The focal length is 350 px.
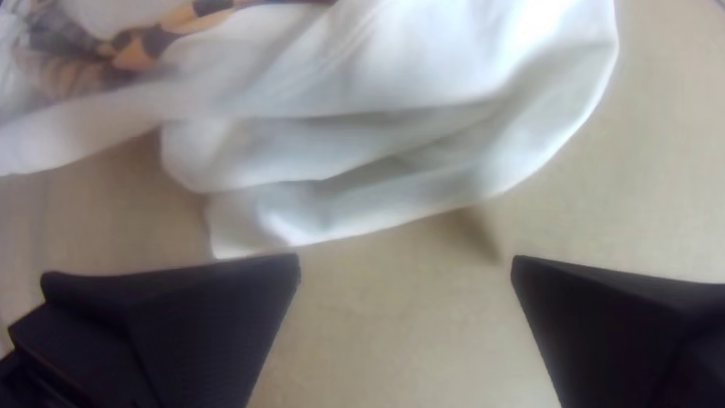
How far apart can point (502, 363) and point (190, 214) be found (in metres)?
0.143

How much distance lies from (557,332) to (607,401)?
0.026 meters

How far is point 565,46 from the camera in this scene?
9.5cm

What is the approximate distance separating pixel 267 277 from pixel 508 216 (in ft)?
0.278

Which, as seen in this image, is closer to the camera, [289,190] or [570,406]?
[570,406]

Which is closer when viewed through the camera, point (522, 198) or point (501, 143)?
point (501, 143)

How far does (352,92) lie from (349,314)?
7.9 centimetres

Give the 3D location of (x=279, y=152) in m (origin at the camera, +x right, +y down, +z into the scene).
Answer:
(-0.027, -0.016, 0.108)

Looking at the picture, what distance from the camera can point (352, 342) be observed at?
124 millimetres

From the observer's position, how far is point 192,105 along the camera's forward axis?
109 mm

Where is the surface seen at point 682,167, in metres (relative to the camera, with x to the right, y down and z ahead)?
(0.140, -0.013, 0.103)

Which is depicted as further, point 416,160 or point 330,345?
point 330,345

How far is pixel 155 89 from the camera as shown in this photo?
0.376ft

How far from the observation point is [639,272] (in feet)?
0.342

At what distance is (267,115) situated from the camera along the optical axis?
0.353 feet

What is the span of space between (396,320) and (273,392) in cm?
6.3

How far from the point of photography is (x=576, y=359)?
6.6 cm

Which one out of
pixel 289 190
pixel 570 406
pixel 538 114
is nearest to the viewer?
pixel 570 406

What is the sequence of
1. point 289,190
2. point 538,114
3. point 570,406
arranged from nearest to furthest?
point 570,406, point 538,114, point 289,190

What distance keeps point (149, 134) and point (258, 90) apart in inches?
3.75

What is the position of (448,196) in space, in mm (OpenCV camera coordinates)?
(26, -2, 101)

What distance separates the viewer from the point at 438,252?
12.2cm

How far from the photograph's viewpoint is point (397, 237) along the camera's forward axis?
4.93 inches
